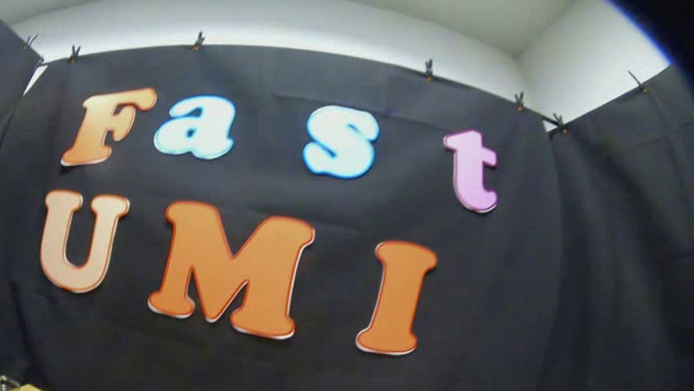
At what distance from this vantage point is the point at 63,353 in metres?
0.556

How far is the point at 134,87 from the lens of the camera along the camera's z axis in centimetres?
88.6

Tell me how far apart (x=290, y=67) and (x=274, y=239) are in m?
0.582

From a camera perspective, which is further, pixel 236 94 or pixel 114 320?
pixel 236 94

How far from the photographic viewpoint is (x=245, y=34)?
1005 mm

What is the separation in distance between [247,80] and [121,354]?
0.912m

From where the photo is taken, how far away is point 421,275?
75.1 cm

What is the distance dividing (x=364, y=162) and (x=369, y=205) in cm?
12.6

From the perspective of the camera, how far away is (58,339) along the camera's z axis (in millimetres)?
567

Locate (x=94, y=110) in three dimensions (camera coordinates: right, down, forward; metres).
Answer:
(-0.732, -0.373, 0.829)

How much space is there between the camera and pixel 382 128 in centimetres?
88.3

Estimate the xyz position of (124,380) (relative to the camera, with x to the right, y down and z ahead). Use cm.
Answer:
(-52.2, 49.2, 56.3)

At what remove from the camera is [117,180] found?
74.8 centimetres

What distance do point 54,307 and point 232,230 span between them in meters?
0.563

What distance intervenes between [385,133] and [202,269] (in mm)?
597

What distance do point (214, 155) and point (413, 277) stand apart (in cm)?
58.3

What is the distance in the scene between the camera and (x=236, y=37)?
0.998m

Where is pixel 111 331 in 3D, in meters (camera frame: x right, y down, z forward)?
(-0.563, 0.353, 0.604)

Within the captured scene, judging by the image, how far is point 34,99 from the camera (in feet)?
2.550
